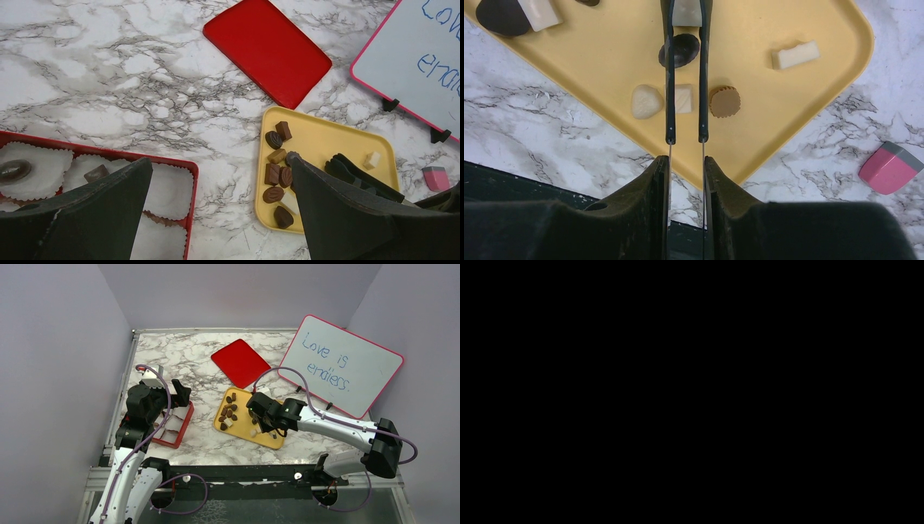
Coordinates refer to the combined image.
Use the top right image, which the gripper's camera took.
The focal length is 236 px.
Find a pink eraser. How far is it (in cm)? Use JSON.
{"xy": [891, 167], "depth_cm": 24.9}
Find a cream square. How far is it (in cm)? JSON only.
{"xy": [684, 99], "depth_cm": 21.4}
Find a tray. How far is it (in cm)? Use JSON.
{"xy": [768, 97], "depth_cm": 23.2}
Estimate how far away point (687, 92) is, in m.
0.213
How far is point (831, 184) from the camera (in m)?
0.278
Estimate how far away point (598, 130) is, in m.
0.237
